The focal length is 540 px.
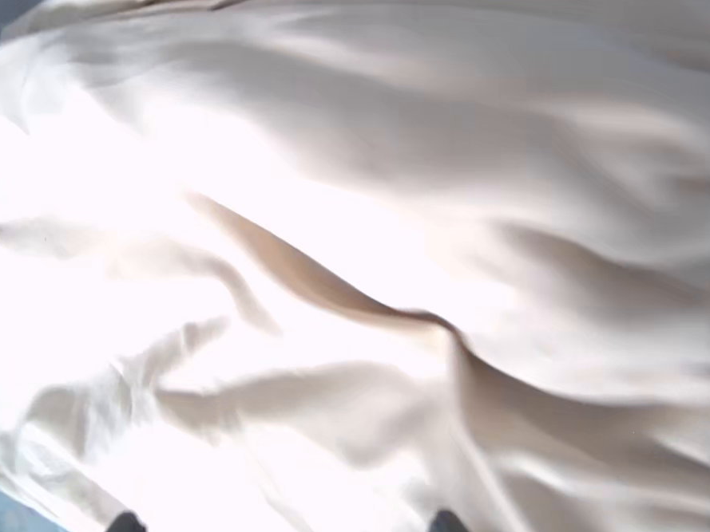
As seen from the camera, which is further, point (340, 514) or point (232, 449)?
point (232, 449)

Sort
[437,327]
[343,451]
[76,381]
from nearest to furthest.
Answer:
[437,327] → [343,451] → [76,381]

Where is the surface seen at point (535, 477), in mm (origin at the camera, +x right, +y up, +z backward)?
(44, -50, -147)

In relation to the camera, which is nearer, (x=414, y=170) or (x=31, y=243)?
(x=414, y=170)

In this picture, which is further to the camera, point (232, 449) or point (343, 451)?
point (232, 449)

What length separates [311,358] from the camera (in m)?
0.182

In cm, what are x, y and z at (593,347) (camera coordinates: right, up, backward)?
(5.1, -1.6, -12.6)

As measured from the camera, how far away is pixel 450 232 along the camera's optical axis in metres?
0.132

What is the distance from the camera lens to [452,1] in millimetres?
131

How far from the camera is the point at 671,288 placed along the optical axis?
12.0 cm

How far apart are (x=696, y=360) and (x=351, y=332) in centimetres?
8.3

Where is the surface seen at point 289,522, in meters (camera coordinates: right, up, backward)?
(-0.026, -0.093, -0.212)

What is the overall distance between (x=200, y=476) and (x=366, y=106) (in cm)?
17.8

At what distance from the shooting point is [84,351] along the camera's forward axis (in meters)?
0.286

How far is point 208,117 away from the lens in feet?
0.500

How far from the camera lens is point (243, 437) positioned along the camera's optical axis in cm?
20.9

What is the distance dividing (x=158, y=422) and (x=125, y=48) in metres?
0.166

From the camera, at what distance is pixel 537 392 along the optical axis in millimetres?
145

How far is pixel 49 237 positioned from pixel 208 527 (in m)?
0.153

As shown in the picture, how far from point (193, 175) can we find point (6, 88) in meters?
0.127

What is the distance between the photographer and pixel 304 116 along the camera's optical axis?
14.0cm

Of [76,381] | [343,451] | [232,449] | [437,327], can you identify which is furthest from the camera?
[76,381]
